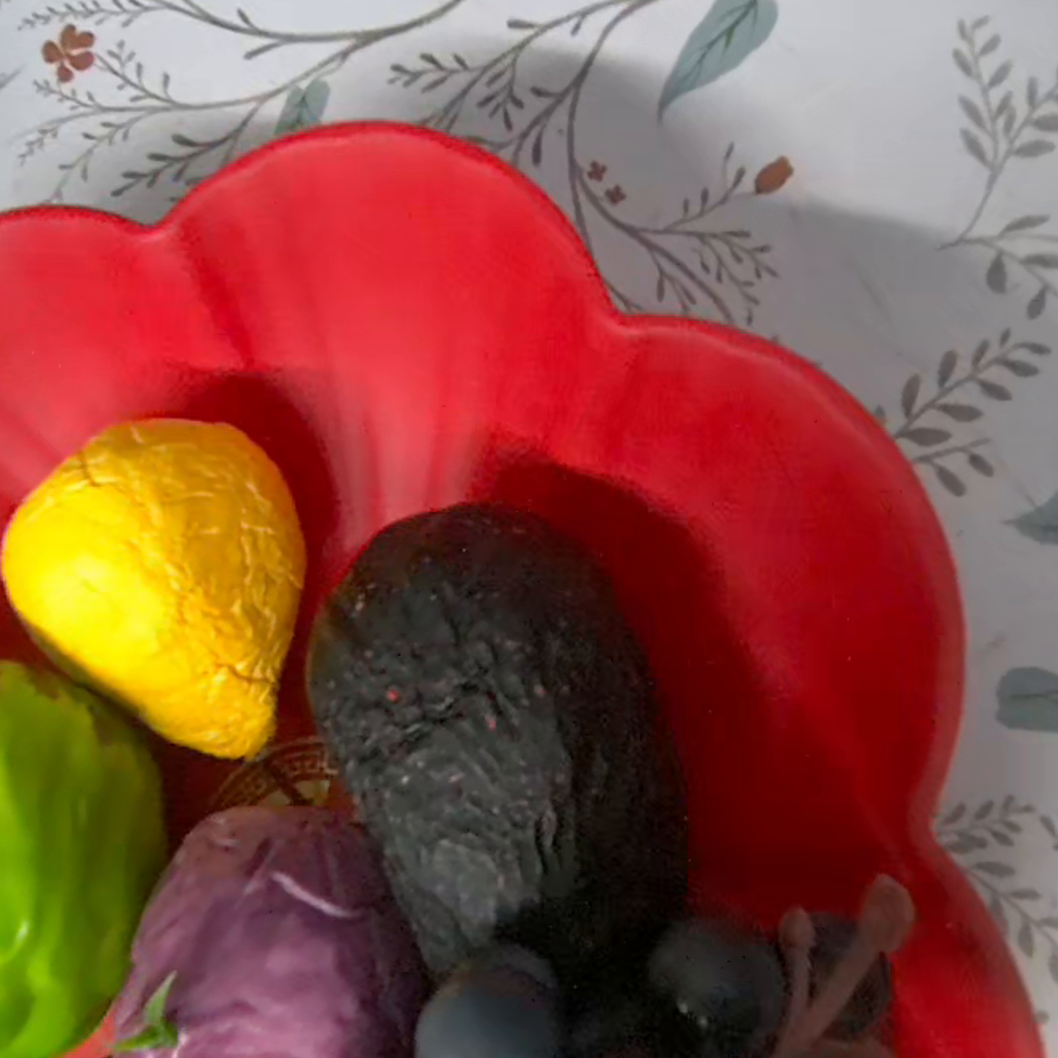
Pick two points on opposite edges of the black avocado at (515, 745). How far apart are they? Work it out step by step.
Real size ~ 5.0 cm
Opposite edges: (362, 817), (653, 682)
Size in the image = sqrt((653 - 362)**2 + (817 - 682)**2) = 321 px
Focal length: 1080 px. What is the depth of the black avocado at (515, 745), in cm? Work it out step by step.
Distance = focal length * real size / size in the image = 1080 * 5.0 / 321 = 16.8 cm
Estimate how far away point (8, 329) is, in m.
0.207
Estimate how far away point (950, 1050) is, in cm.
15.1
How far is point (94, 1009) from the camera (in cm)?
18.5
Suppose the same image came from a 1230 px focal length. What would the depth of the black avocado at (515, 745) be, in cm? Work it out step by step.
Distance = focal length * real size / size in the image = 1230 * 5.0 / 321 = 19.2 cm
